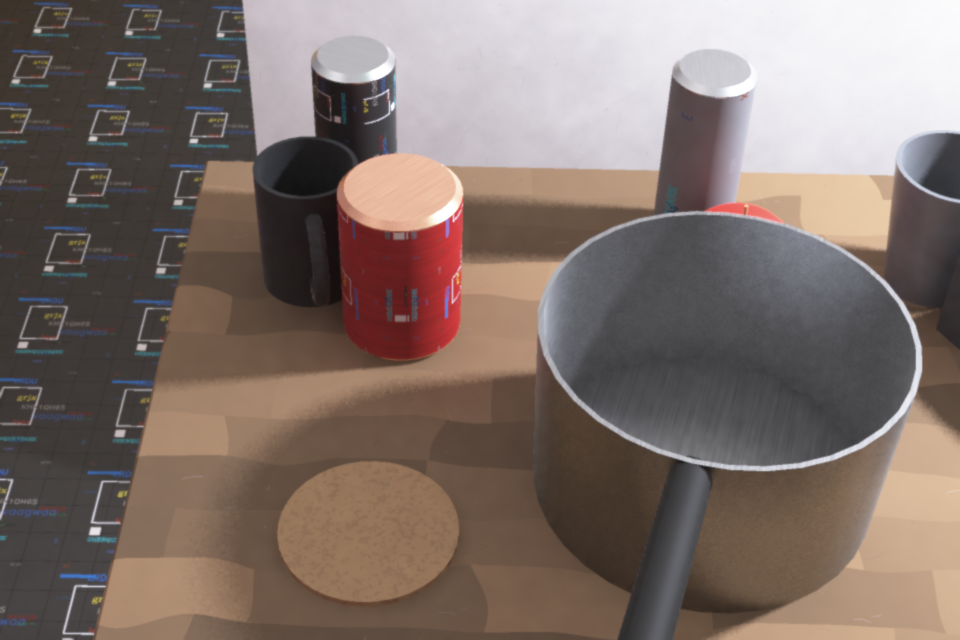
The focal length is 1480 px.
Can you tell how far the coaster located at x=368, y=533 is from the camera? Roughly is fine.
Approx. 81 centimetres.

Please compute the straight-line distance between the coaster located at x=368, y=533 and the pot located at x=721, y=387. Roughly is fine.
Approx. 24 centimetres.

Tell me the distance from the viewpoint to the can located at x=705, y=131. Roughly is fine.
Approx. 93 centimetres.

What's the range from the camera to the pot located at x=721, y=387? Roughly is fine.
Approx. 90 centimetres.

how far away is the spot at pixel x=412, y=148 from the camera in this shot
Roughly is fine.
Approx. 140 centimetres.

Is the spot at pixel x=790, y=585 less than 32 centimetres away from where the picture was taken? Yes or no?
No.

